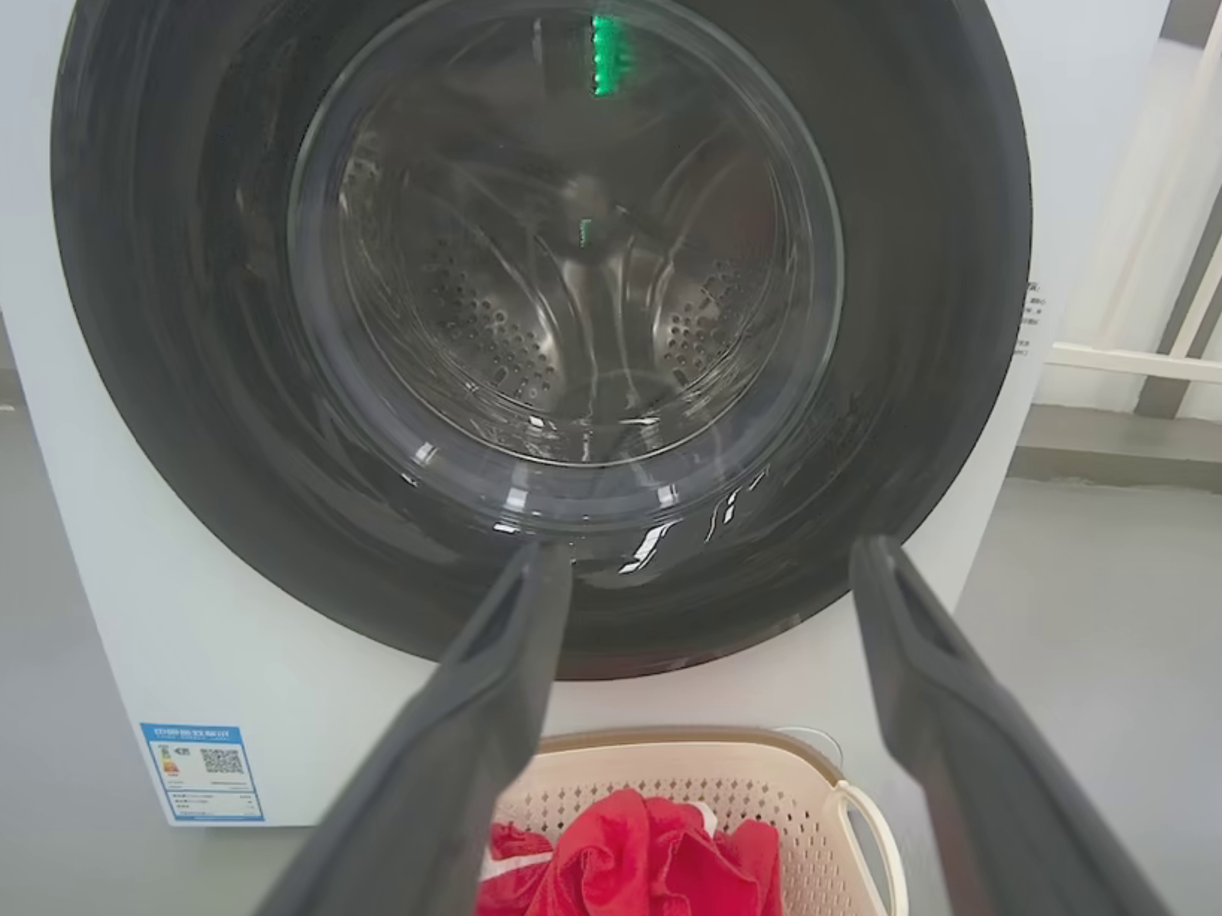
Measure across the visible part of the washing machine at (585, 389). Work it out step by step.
Actual size ~ 55.6 cm
Opposite edges: (26, 389), (1031, 389)
Size in pixels = 1031 - 26 = 1005 px
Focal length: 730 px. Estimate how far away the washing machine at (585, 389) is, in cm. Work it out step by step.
Depth = focal length * actual size / size in pixels = 730 * 55.6 / 1005 = 40.4 cm
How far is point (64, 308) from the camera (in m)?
0.348
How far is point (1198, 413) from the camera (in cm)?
163.1
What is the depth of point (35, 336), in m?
0.353
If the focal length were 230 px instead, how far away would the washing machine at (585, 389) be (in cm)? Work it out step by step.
Depth = focal length * actual size / size in pixels = 230 * 55.6 / 1005 = 12.7 cm
